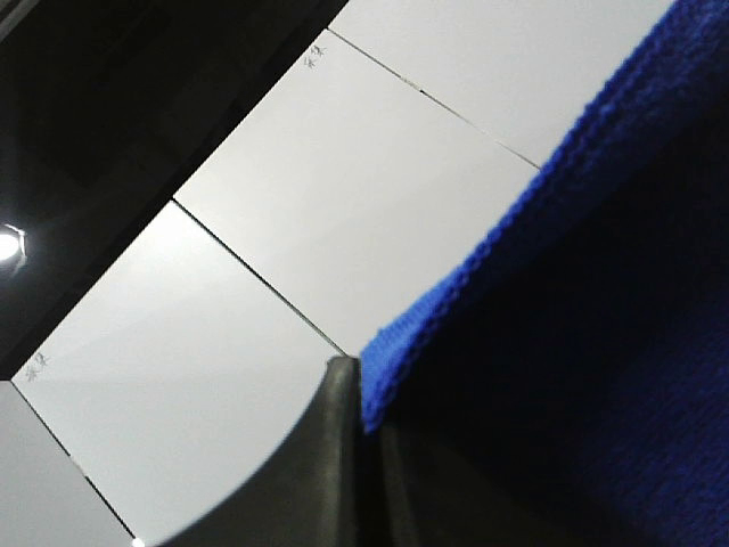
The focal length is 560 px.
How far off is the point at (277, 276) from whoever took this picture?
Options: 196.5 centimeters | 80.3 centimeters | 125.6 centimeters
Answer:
80.3 centimeters
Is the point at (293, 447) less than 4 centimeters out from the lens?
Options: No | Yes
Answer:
No
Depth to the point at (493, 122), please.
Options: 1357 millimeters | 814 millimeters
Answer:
814 millimeters
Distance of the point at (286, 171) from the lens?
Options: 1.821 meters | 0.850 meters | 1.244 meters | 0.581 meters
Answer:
0.850 meters
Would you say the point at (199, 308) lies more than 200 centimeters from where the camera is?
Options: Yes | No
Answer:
No
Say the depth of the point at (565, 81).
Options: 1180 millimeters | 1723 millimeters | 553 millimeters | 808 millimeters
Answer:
808 millimeters
